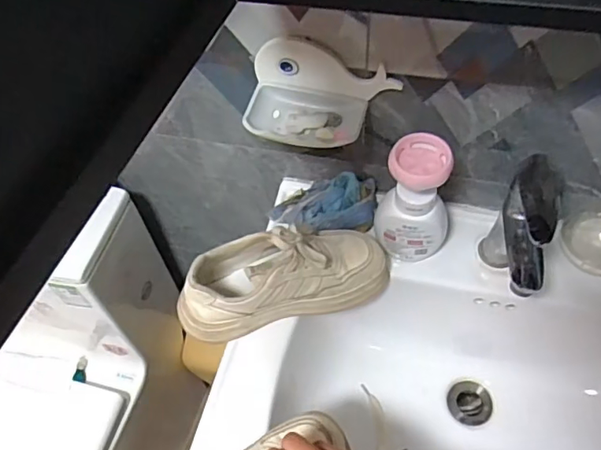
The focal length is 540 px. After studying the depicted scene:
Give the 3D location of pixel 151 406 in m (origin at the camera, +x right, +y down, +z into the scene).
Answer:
(-0.276, 0.337, 0.998)

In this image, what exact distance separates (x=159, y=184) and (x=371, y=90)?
0.391m

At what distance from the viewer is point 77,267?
711 mm

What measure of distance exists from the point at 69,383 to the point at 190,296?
1.563 feet

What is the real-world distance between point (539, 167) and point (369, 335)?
1.097 feet

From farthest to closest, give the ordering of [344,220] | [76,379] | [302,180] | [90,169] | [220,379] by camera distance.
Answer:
[76,379] → [302,180] → [344,220] → [220,379] → [90,169]

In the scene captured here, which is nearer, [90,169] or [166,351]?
[90,169]

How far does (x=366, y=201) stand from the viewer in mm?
658

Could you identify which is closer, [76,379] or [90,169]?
[90,169]

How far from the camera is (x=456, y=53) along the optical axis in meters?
0.528

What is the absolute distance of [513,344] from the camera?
2.251 feet

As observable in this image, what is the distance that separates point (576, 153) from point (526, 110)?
0.267 feet

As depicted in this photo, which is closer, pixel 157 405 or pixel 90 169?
pixel 90 169

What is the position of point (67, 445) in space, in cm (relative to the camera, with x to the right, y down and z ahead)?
(-37.0, 35.0, 85.2)

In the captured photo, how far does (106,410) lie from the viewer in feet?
2.878

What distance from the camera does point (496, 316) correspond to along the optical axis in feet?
2.310

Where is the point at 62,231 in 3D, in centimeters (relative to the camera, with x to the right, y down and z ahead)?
(-11.2, 0.3, 25.4)

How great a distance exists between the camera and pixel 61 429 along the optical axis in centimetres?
86.4

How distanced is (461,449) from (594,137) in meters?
0.410

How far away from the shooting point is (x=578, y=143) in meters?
0.575

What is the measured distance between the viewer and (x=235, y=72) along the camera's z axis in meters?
0.610

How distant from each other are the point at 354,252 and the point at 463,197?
0.573 feet

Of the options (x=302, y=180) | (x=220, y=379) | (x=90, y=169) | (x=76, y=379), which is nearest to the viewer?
(x=90, y=169)
